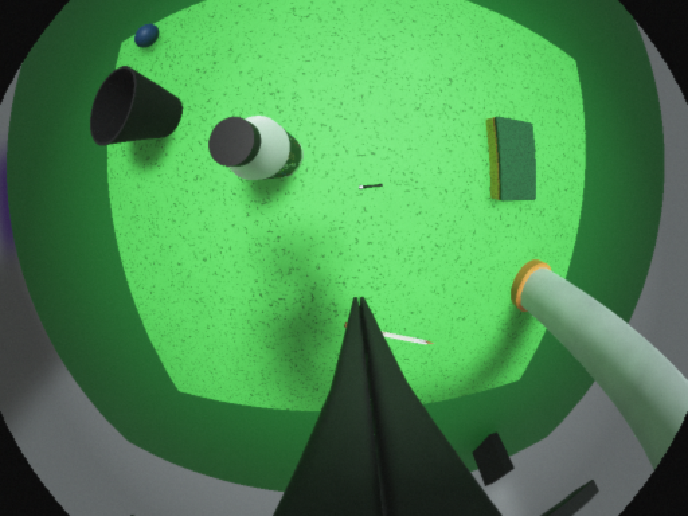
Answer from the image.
Query: Who's farther from the camera here, the sponge at (511, 159) or the pencil at (403, 337)?
a: the sponge b: the pencil
Result: b: the pencil
Query: Who's farther from the camera here, pixel (500, 74) or the bottle at (245, 144)?
a: pixel (500, 74) b: the bottle at (245, 144)
Result: a: pixel (500, 74)
Query: Who's farther from the camera here, pixel (484, 219) or the cup at (144, 112)?
a: the cup at (144, 112) b: pixel (484, 219)
Result: b: pixel (484, 219)
Query: Who's farther from the camera here, pixel (488, 316) or pixel (296, 136)?
a: pixel (296, 136) b: pixel (488, 316)
Result: b: pixel (488, 316)
Query: Who's farther from the camera here, pixel (301, 448) or pixel (336, 101)?
a: pixel (301, 448) b: pixel (336, 101)
Result: a: pixel (301, 448)
